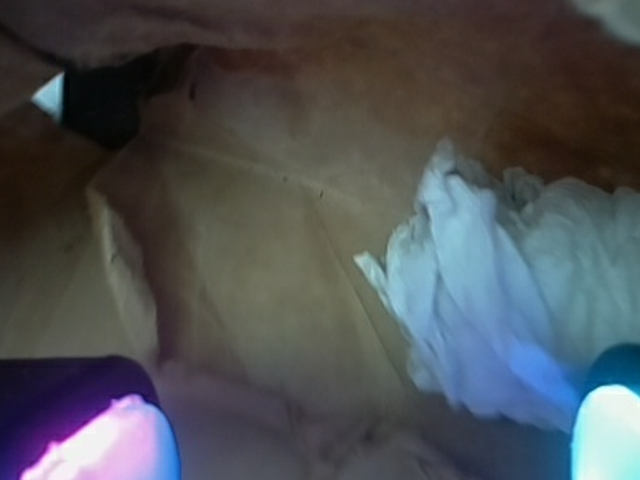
Pixel 28,241 has a depth from the camera of 118 mm.
The crumpled off-white tissue paper at 551,279 appears at a camera distance of 76 mm.
Between pixel 345,390 and pixel 560,269, the one lying at greater depth is pixel 345,390.
The real-world distance between the crumpled off-white tissue paper at 551,279 and pixel 139,180 is approximately 89 mm.
The camera sees pixel 7,352 at a depth of 114 mm.
The camera is separated from pixel 492,421 by 105 mm.
Pixel 139,180 appears at a camera distance of 123 mm.
